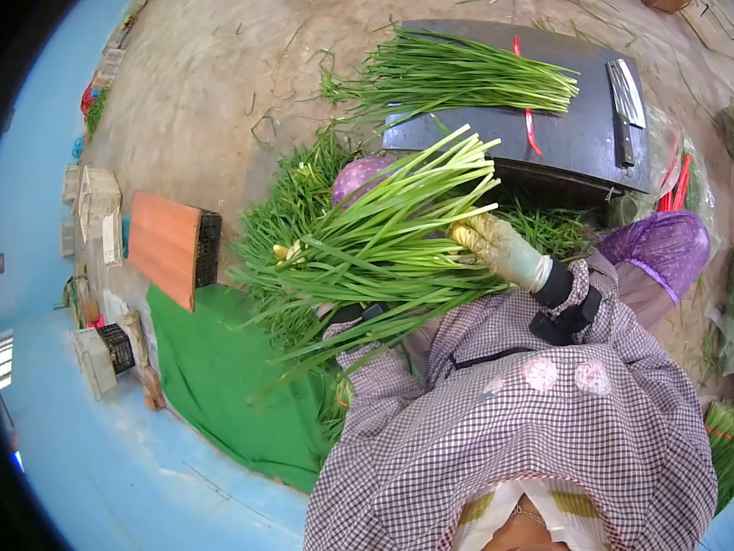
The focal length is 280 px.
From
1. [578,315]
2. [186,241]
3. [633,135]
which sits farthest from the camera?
[186,241]

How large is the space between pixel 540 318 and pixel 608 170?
0.37 m

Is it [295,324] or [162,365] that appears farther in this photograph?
[162,365]

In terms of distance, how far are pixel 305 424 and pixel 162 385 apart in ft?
3.81

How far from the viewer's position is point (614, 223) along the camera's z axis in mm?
513

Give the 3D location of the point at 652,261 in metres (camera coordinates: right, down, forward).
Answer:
(0.460, -0.026, 0.280)

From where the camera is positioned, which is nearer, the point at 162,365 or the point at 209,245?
the point at 209,245

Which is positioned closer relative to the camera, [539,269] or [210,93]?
[539,269]

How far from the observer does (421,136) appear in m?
0.51

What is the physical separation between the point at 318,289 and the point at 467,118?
43.0cm

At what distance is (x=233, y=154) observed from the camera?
1.02 metres

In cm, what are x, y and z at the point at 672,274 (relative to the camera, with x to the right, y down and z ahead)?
(47.7, -0.3, 24.4)

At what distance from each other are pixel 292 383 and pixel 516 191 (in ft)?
3.40

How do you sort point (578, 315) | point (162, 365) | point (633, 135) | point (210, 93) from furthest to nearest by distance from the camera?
point (162, 365) > point (210, 93) > point (633, 135) > point (578, 315)

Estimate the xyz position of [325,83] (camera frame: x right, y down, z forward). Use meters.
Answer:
(-0.177, -0.694, 0.854)

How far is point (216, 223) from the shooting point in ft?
3.44

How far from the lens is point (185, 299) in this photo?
844mm

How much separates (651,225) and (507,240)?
1.113ft

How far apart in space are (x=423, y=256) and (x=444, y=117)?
1.074ft

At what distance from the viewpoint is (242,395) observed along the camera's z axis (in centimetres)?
117.0

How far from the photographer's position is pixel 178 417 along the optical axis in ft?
4.76

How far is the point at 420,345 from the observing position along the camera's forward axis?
0.46 metres

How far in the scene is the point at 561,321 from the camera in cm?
29.6
